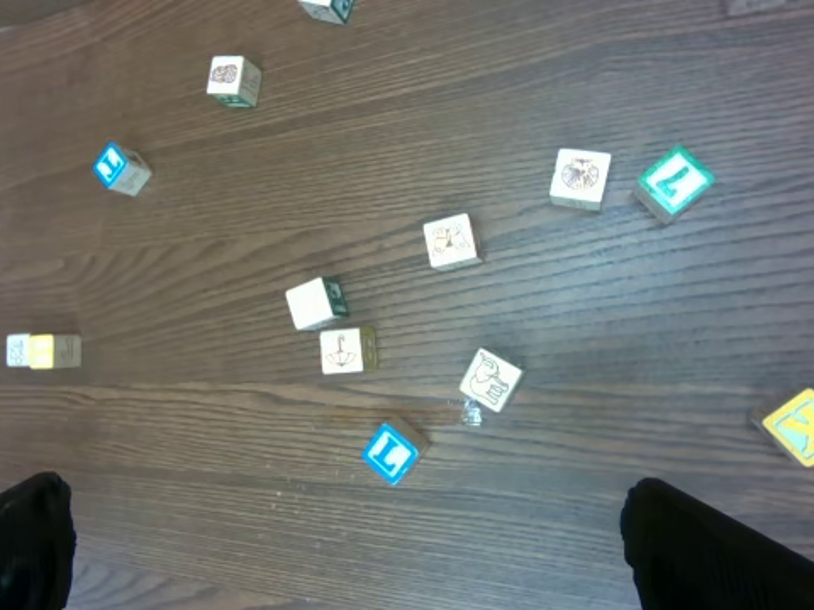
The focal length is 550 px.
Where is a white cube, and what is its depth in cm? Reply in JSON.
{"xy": [579, 183], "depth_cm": 32.8}
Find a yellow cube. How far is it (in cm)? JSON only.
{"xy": [809, 429], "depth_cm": 27.8}
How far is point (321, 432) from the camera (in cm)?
42.0
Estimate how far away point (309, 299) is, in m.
0.40
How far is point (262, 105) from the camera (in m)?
0.46
